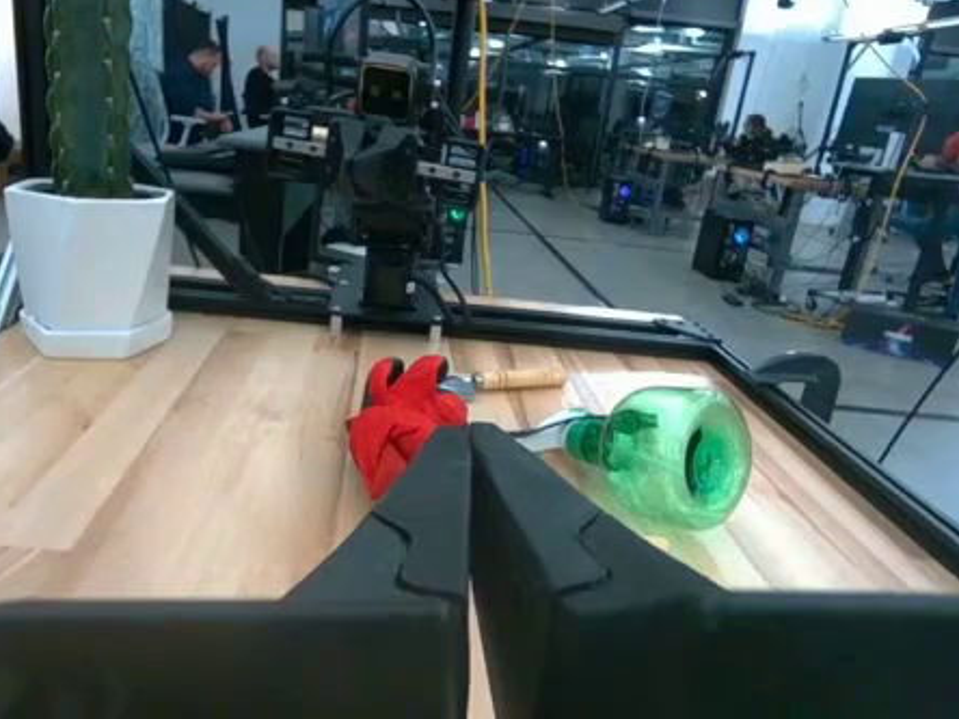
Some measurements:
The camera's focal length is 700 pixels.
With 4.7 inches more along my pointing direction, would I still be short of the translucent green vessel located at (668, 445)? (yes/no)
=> yes
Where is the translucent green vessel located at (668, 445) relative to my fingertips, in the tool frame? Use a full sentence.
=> Move 5.9 inches to the right, 6.1 inches down and 10.8 inches forward.
